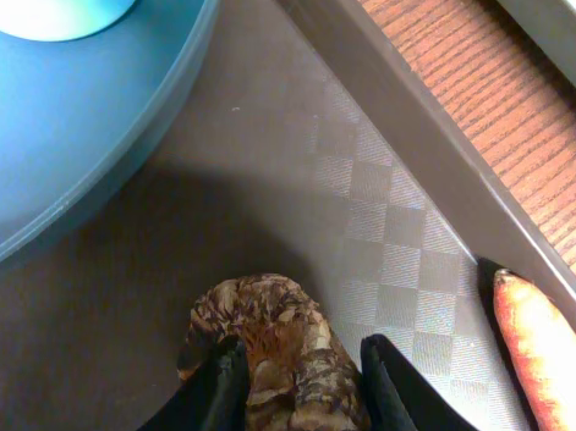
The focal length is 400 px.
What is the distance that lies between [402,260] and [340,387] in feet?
0.18

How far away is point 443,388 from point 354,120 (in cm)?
8.8

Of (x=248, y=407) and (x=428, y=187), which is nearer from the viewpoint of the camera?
(x=248, y=407)

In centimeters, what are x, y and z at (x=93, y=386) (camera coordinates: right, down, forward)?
(-5.4, 4.8, 11.3)

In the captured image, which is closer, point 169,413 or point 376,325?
point 169,413

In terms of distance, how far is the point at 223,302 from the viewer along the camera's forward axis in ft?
0.33

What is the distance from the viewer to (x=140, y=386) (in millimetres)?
113

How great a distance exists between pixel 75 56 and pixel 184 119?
3.8 cm

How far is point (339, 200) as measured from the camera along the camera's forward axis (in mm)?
125

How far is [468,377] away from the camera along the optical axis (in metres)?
0.12

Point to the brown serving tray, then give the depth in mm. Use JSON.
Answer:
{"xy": [401, 241], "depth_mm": 124}

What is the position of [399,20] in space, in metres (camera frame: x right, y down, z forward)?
(0.039, -0.069, 0.137)

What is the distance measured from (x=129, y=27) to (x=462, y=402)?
0.15 m

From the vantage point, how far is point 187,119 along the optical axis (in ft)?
0.42

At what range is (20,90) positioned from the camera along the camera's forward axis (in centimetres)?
12.3

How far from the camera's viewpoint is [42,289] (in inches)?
4.58

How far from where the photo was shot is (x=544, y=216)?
0.425 ft

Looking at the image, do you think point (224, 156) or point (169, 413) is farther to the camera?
point (224, 156)

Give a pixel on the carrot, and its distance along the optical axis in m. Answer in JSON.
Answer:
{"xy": [548, 363], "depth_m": 0.103}
